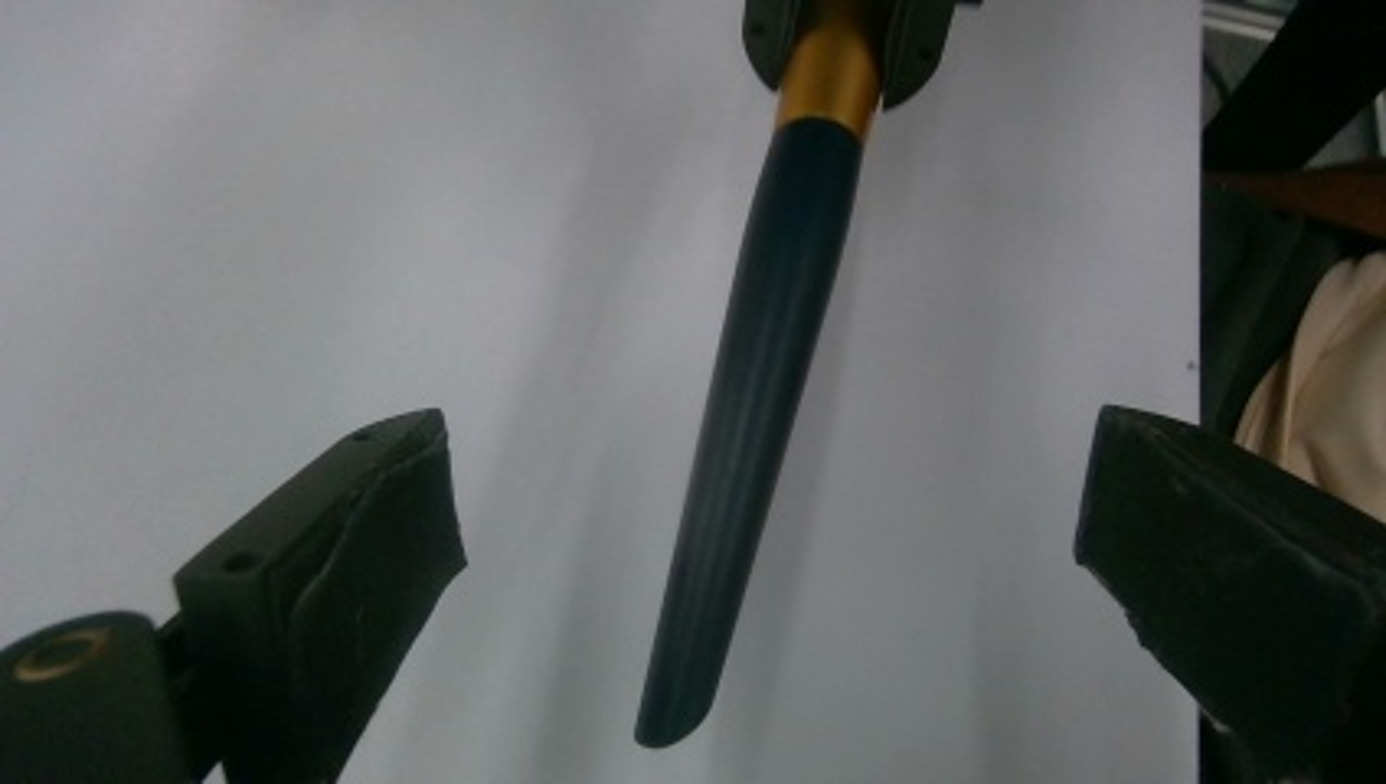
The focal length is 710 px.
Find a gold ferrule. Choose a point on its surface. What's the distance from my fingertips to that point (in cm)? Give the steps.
Where the fingertips would meet: pixel (754, 440), depth ≈ 11.4 cm
Gold ferrule: pixel (828, 86), depth ≈ 12.2 cm
Forward = object depth - fingertip depth = 12.2 - 11.4 = 0.8 cm
Right of the fingertips ≈ 1.4 cm
Down from the fingertips ≈ -6.1 cm
Straight-line distance = √(forward² + right² + down²) = √(0.8² + 1.4² + (-6.1)²) = 6.3 cm
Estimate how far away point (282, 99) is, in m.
0.195
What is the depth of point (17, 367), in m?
0.168
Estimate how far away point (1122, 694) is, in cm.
16.8
